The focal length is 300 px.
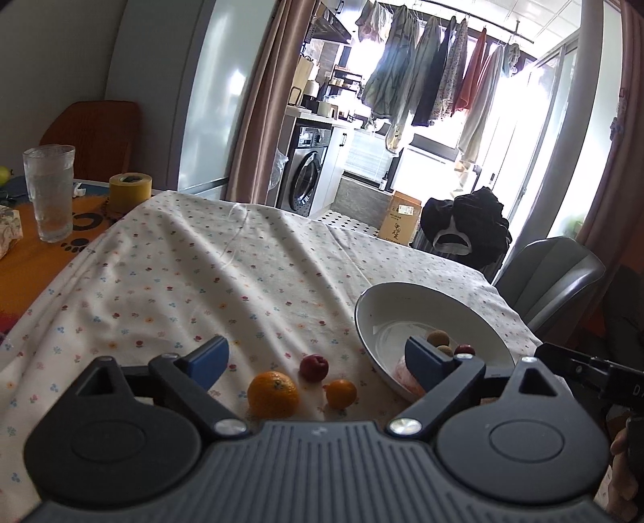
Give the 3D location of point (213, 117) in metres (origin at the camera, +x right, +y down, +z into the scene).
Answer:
(-0.376, -0.544, 0.936)

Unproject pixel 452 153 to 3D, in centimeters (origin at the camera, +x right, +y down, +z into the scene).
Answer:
(118.8, -101.0, 231.2)

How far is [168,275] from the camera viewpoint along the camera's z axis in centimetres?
31.9

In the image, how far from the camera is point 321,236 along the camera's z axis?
1.752ft

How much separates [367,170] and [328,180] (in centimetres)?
54.8

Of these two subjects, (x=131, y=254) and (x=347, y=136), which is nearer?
(x=131, y=254)

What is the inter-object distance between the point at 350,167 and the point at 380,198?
449mm

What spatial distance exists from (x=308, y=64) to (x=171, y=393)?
187.3 centimetres

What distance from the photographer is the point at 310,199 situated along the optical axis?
2.236m

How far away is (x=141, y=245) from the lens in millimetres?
345

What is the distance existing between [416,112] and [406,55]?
45.7cm

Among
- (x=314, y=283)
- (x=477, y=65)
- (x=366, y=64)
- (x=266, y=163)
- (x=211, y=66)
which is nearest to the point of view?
(x=314, y=283)

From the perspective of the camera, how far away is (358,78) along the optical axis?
7.895 ft

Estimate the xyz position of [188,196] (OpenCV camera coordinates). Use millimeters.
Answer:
(-250, -141, 535)

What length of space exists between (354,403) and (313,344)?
7.7 cm

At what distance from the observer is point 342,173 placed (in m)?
2.832

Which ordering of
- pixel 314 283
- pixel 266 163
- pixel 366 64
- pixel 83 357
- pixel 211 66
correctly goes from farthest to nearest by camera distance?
pixel 366 64
pixel 266 163
pixel 211 66
pixel 314 283
pixel 83 357

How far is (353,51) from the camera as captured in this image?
7.802ft

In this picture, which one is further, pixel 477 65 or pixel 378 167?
pixel 378 167

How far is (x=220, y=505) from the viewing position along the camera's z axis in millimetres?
37

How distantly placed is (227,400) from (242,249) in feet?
0.811

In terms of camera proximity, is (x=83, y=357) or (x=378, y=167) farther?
(x=378, y=167)

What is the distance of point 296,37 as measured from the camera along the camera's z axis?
3.328 ft
